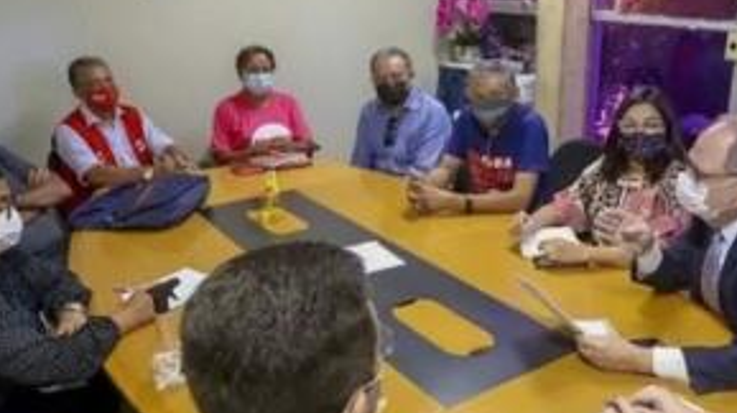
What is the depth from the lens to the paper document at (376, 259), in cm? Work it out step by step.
Edges: (346, 248), (406, 264)
Physical size across the view ≈ 18.5 cm
Size in the image = sqrt((406 - 346)^2 + (264 - 248)^2) = 62 px
Focal length ≈ 670 px
Distance = focal length * physical size / size in the image = 670 * 18.5 / 62 = 199.9 cm
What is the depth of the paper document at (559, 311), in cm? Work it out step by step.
Edges: (520, 283), (613, 332)
Physical size across the view ≈ 24.0 cm
Size in the image = sqrt((613 - 520)^2 + (332 - 283)^2) = 105 px
Distance = focal length * physical size / size in the image = 670 * 24.0 / 105 = 153.1 cm
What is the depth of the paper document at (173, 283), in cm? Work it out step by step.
Edges: (124, 300), (201, 269)
Physical size across the view ≈ 22.6 cm
Size in the image = sqrt((201 - 124)^2 + (300 - 269)^2) = 83 px
Distance = focal length * physical size / size in the image = 670 * 22.6 / 83 = 182.4 cm
